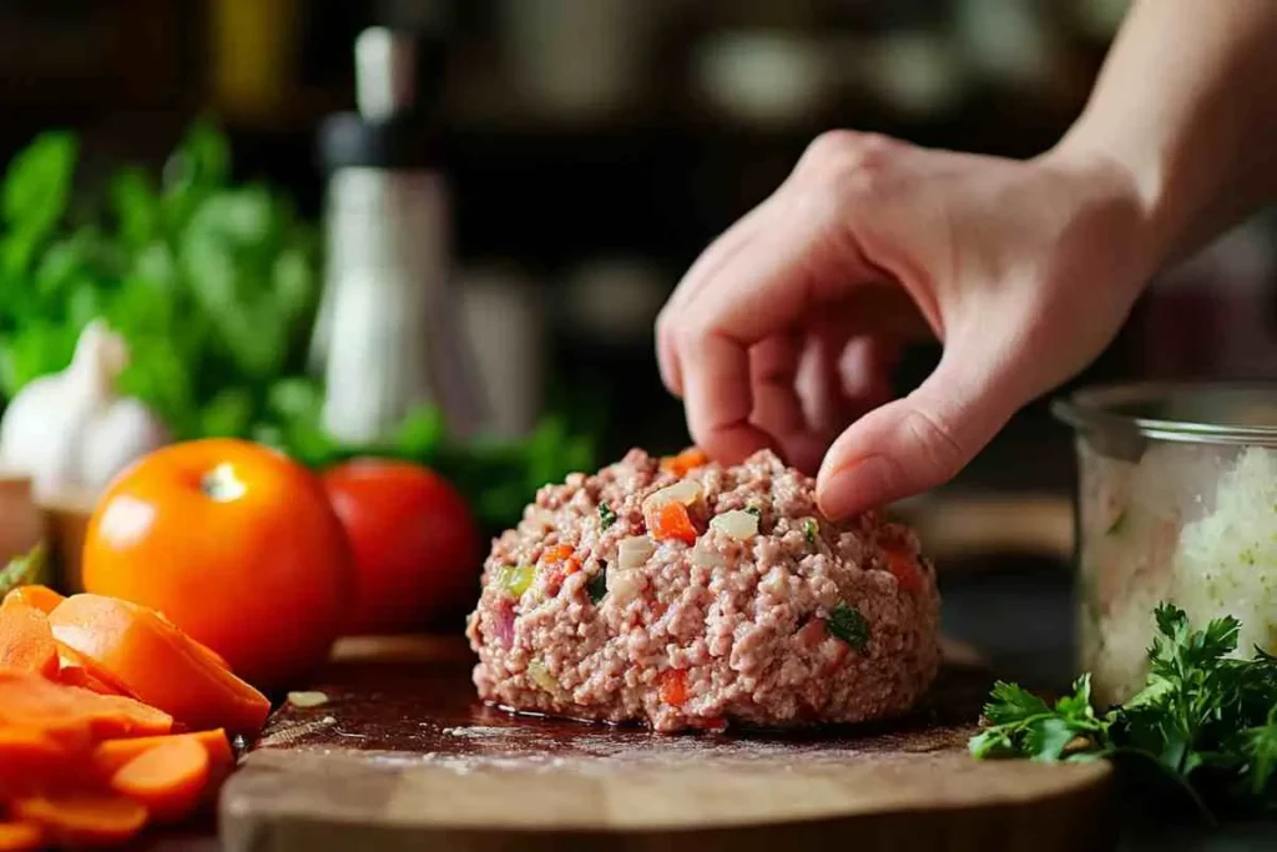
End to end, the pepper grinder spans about 6 in.
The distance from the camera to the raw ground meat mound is 26 in.
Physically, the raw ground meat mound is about 5 in in length.
